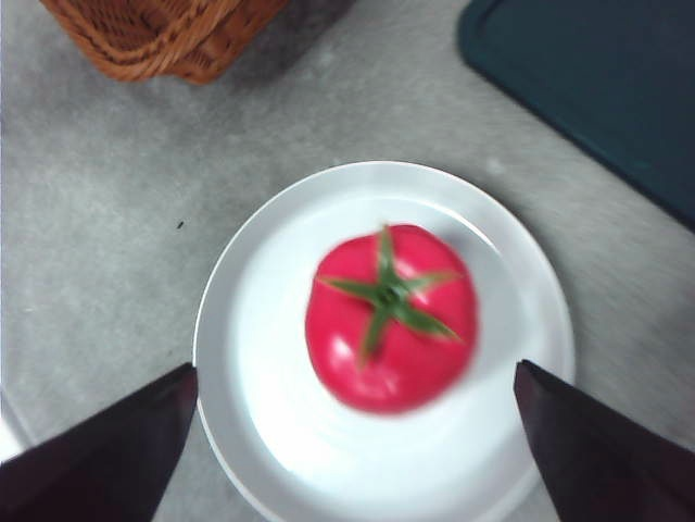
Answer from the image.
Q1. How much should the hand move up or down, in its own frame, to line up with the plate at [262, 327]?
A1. 6.0 cm down

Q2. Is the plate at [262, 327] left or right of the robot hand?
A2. Left

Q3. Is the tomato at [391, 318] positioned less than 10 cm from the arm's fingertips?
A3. Yes

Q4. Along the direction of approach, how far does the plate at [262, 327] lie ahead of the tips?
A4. 13.2 cm

